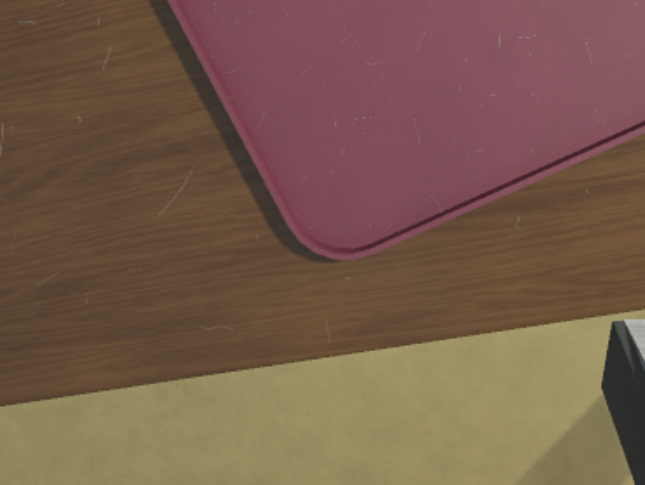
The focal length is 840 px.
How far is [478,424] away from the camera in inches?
48.91

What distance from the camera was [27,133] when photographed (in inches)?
15.45

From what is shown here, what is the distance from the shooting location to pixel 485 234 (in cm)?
37.0

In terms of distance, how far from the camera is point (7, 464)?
1408 mm

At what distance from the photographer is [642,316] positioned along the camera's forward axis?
3.771 ft

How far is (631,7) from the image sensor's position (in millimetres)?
326

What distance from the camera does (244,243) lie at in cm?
39.1

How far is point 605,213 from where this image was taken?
1.173 ft
